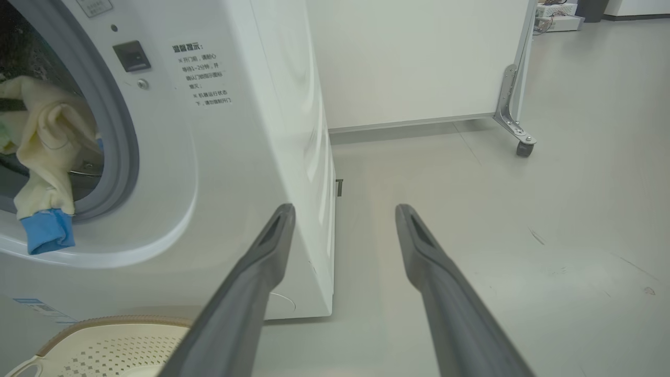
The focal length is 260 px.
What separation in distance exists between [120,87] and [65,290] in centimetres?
37.3

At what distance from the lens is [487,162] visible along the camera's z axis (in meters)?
0.780

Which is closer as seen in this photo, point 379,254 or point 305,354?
point 305,354

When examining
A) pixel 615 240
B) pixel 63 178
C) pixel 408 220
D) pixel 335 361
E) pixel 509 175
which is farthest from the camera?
pixel 509 175

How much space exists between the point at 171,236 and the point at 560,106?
1.378 m

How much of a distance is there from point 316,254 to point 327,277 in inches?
3.70

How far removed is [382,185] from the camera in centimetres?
76.9

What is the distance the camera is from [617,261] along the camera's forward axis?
47.3 cm

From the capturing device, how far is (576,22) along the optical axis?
257.7 centimetres

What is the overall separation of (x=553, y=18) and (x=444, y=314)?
3.963 metres

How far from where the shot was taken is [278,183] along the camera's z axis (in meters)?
0.249

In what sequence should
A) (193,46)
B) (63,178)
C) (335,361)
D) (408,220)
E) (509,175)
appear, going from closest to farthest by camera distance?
(408,220)
(193,46)
(63,178)
(335,361)
(509,175)

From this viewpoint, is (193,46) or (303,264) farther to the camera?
(303,264)

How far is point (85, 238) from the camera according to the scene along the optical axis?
32.0 centimetres

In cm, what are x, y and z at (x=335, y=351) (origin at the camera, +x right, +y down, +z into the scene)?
(0.0, 23.9, 42.7)

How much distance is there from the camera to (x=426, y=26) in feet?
2.276

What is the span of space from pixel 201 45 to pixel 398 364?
0.459 m

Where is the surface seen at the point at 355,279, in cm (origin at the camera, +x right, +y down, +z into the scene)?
(4.0, 14.7, 52.8)

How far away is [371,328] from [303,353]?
12.3cm

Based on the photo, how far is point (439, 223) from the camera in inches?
24.23

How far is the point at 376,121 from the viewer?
862mm

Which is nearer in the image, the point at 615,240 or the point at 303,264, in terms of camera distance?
the point at 303,264

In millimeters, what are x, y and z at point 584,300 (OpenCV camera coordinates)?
(427, 161, 428)
